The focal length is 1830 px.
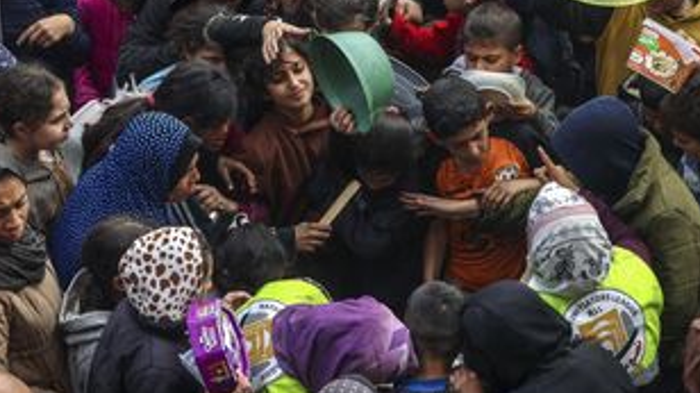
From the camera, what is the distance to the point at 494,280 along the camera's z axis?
17.6 ft

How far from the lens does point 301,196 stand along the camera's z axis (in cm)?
559

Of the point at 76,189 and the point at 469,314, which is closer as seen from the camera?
the point at 469,314

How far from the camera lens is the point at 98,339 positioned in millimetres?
4772

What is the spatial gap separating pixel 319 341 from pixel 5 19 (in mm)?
2300

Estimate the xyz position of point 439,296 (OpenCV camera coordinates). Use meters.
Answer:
(0.22, 0.24, 4.46)

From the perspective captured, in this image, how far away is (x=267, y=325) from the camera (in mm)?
4611

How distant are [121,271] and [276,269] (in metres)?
0.51

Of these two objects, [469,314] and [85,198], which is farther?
[85,198]

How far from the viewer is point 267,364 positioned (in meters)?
4.55

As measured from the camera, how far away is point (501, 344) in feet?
14.0

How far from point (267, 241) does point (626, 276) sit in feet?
3.17

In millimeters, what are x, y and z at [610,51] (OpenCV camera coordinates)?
(847, -473, 5926)

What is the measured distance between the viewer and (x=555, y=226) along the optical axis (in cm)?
471

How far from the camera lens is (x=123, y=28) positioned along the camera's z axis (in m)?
6.25

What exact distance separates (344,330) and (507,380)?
412 millimetres

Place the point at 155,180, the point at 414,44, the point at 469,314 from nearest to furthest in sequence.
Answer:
1. the point at 469,314
2. the point at 155,180
3. the point at 414,44

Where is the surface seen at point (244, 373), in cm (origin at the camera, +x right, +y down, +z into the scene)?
(-25, 42, 440)

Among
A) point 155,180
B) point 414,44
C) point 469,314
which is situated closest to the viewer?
point 469,314

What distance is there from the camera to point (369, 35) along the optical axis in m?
5.60

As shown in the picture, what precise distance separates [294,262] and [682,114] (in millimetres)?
1209

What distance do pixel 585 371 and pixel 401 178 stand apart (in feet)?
3.88
